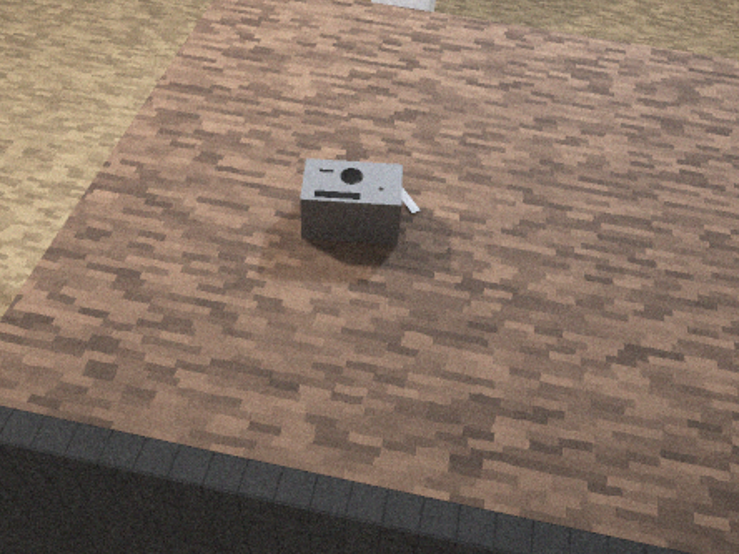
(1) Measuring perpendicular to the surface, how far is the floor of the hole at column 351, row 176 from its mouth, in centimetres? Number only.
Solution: 1.6
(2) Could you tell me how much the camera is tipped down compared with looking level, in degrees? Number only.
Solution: 52
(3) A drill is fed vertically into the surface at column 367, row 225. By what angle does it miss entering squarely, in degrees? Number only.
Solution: 90
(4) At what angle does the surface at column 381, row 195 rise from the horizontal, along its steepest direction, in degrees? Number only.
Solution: 1
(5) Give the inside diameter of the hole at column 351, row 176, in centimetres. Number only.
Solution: 3.0
